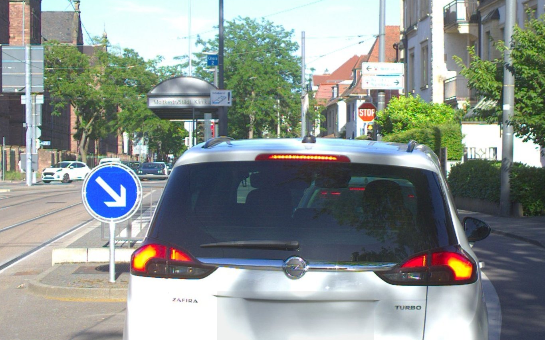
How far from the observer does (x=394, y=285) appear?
6239 mm

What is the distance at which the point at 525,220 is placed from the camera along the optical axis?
32.5 m

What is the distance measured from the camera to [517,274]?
18.7 m

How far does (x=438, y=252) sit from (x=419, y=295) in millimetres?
223

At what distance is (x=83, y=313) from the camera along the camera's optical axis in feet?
43.6

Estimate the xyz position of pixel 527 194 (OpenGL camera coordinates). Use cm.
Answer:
(642, -61, -3438)

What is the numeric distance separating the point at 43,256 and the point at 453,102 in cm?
4804

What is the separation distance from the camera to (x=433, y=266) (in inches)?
245

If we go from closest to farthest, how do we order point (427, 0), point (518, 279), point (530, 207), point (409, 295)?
point (409, 295), point (518, 279), point (530, 207), point (427, 0)

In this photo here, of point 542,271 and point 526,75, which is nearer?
point 542,271

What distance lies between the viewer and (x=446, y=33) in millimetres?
66805

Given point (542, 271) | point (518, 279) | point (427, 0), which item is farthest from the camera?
point (427, 0)

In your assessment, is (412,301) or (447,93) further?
(447,93)

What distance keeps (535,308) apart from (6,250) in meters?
10.7

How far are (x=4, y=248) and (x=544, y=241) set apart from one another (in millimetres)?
10055

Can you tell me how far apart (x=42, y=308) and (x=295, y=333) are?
817 centimetres

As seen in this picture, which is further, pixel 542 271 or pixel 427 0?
pixel 427 0

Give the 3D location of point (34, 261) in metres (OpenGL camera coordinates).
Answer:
(-3.45, -1.32, -19.84)

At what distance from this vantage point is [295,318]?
6357 millimetres

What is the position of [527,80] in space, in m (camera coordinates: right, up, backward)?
(6.59, 2.31, -35.33)

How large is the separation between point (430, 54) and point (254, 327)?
6581 centimetres

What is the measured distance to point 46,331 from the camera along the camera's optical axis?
11958 mm

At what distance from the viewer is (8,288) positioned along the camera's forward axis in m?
15.6
